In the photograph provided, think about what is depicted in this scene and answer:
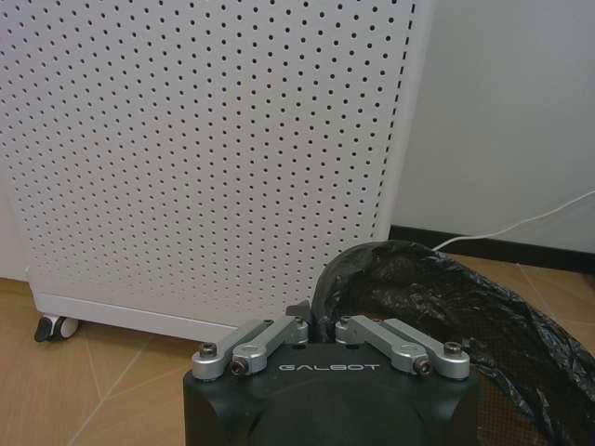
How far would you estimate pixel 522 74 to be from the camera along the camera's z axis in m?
0.798

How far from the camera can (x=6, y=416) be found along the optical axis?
0.490 m

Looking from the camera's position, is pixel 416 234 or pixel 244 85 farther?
pixel 416 234

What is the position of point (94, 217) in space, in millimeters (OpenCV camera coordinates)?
(-282, -13, 497)

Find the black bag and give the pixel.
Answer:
(437, 297)

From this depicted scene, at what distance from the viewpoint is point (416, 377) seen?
5.58 inches

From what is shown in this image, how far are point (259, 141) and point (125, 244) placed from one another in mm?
251

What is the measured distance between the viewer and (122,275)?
53.4 centimetres

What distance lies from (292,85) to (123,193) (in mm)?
262

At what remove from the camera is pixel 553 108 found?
2.678ft

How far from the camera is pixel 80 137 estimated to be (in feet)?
1.469

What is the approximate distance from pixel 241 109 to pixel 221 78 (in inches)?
1.47

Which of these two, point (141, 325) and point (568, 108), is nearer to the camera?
point (141, 325)

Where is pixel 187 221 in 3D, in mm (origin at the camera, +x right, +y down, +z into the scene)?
(-148, -8, 477)

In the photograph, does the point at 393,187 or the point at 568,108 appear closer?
the point at 393,187

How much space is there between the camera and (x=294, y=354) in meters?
0.165

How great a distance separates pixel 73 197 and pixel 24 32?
0.644 ft

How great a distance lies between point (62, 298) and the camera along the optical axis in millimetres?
573
